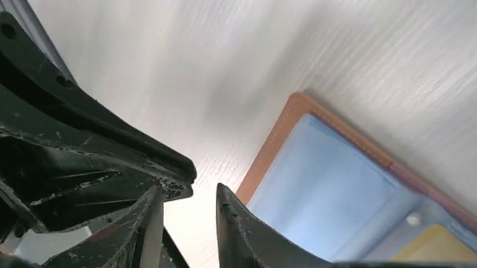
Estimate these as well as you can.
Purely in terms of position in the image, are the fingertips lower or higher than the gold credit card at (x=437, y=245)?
higher

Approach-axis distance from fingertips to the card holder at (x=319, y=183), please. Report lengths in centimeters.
2.0 cm

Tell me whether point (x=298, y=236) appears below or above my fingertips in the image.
below

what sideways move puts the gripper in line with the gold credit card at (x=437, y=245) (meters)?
right by 0.108 m

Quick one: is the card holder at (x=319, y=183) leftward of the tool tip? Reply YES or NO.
NO

